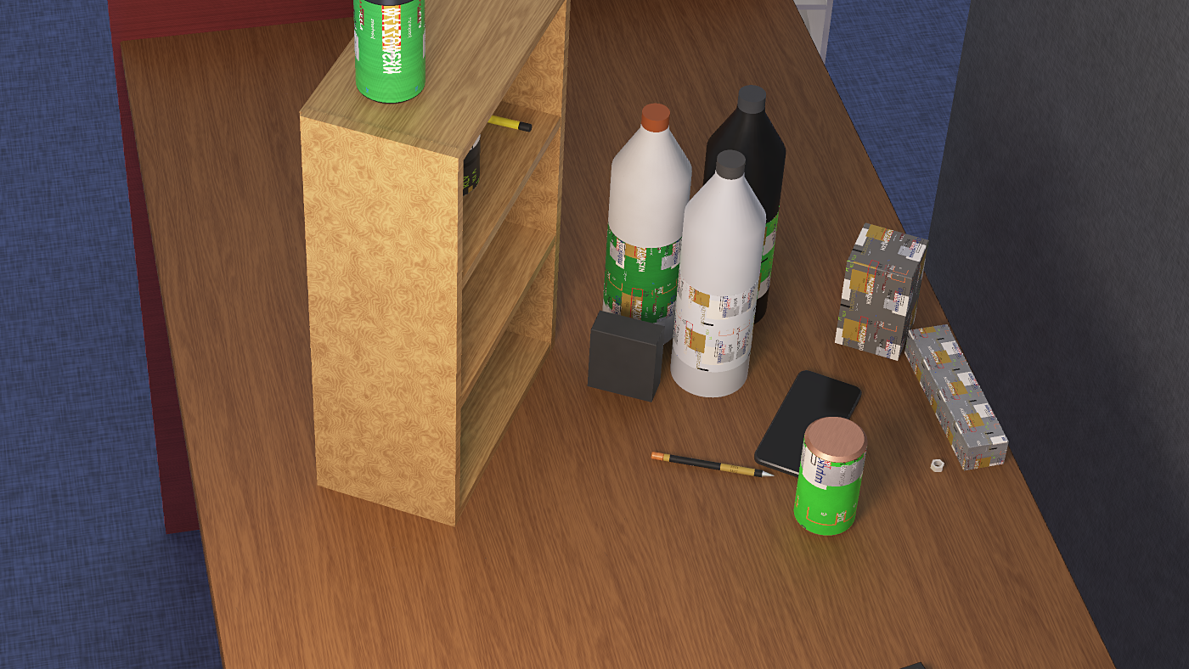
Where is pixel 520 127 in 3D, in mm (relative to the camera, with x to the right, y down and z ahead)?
(-77, -214, 2624)

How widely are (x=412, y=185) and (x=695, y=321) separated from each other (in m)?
0.499

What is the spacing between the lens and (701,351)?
279.7 centimetres

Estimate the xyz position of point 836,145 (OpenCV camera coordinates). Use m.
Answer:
(0.303, -0.237, 3.175)

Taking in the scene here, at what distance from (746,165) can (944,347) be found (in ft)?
1.052

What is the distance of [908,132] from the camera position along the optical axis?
4.715 meters

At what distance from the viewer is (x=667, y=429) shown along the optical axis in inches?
110.40

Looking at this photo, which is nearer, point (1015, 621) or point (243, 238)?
point (1015, 621)

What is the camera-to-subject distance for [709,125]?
3.194 metres

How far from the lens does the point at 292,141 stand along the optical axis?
123.43 inches

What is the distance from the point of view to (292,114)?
317.3 centimetres

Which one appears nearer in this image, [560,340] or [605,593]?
[605,593]

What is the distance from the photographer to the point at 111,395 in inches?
162.64

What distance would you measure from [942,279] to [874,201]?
77.6 cm

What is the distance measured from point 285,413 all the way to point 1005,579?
80.3 cm

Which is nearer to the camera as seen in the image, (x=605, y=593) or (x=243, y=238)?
(x=605, y=593)

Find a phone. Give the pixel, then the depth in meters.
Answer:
(797, 415), 2.817 meters

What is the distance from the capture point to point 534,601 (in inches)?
103.01
